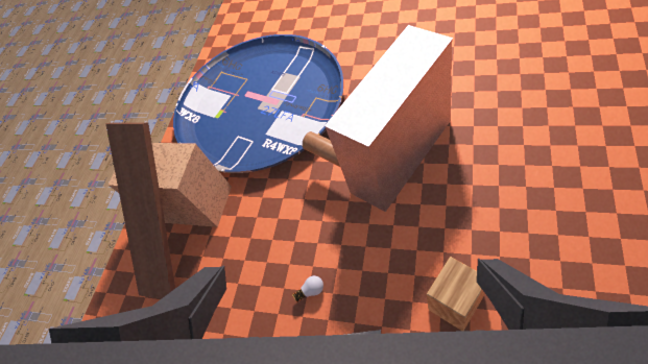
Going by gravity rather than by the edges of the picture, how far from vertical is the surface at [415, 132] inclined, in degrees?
0°
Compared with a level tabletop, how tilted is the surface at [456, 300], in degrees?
0°
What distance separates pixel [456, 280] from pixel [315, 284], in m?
0.153 m
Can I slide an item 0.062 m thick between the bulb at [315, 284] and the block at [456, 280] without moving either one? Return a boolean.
True
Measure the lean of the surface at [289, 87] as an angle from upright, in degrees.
90°
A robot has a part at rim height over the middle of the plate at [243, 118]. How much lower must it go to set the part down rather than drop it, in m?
0.018 m
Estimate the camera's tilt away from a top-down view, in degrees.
35°
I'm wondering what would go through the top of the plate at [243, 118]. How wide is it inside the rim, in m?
0.259 m
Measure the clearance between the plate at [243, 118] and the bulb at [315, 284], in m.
0.164 m
